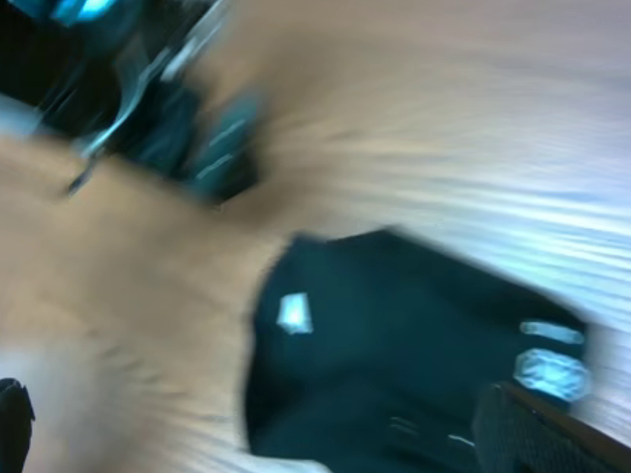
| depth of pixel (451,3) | 43.3 cm. |
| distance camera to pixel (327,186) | 43.7 cm. |
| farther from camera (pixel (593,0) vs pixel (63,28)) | Pixel (593,0). |
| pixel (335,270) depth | 41.5 cm. |
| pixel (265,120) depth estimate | 47.0 cm. |
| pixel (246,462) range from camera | 41.2 cm. |
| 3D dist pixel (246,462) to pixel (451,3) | 44.1 cm. |
